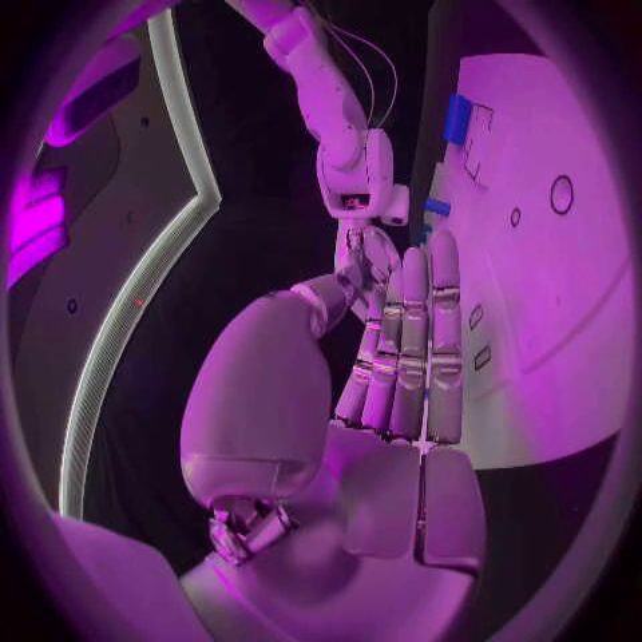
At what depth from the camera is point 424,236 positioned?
0.344 metres

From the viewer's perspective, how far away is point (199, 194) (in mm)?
1105
